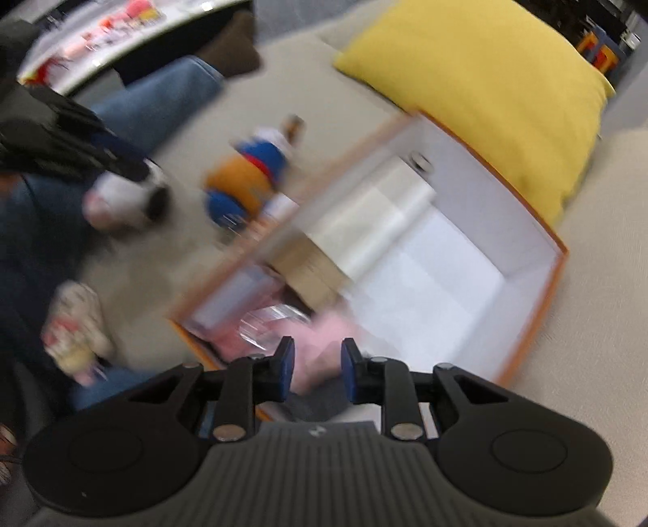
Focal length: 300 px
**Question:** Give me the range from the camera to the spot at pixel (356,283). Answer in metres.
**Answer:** 0.330

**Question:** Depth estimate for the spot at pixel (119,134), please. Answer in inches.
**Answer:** 11.9

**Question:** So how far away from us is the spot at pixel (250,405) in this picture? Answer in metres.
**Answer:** 0.068

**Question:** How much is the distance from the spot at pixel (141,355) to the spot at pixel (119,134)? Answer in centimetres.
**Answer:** 28.7

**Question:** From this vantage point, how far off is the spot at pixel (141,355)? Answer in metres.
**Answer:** 0.285

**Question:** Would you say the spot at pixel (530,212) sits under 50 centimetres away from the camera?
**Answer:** yes

